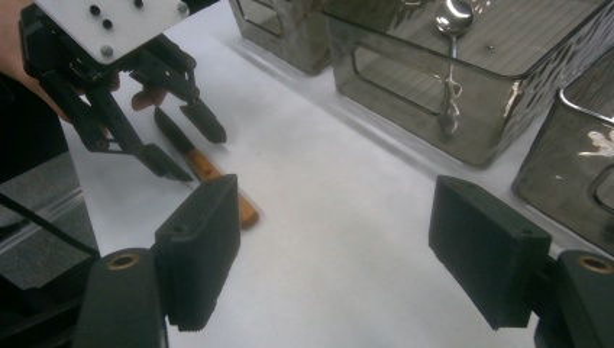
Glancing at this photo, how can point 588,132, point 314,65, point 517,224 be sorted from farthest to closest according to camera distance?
point 314,65 → point 588,132 → point 517,224

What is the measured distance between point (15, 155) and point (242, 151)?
51.54 inches

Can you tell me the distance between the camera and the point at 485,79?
16.4cm

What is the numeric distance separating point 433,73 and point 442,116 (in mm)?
32

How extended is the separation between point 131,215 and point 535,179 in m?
0.284

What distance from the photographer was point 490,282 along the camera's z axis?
0.245 ft

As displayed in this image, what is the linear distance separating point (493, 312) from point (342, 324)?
11.5cm

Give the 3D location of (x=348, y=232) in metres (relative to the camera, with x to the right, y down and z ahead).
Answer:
(0.028, 0.038, 0.207)

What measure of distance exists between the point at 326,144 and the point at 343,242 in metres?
0.088

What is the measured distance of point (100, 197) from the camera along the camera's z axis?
0.271 m

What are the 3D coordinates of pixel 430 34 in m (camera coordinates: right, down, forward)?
(0.128, -0.144, 0.319)

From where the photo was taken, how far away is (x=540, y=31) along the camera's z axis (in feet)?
0.954

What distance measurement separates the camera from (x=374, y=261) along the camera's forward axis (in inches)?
7.57

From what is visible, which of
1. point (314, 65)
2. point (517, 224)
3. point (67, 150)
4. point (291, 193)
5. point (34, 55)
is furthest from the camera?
point (67, 150)

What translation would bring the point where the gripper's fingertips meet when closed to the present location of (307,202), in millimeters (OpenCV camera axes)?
(-8, 11, 115)

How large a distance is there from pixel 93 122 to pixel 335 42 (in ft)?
0.598

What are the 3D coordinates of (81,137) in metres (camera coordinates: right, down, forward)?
(-0.144, -0.024, 0.200)

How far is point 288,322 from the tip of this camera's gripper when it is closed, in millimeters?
104

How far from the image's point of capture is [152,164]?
232mm

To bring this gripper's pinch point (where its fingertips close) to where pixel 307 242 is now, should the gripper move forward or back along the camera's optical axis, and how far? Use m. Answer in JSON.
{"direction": "forward", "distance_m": 0.096}

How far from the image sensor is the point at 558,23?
29.2 cm

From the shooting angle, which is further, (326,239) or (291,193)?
(291,193)

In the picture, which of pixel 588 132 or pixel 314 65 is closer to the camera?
pixel 588 132

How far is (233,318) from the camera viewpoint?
0.188 metres

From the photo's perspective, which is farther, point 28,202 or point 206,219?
point 28,202

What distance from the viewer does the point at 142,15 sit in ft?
0.561

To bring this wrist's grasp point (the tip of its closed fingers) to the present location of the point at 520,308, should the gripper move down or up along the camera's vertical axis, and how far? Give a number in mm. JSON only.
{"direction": "down", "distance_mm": 22}
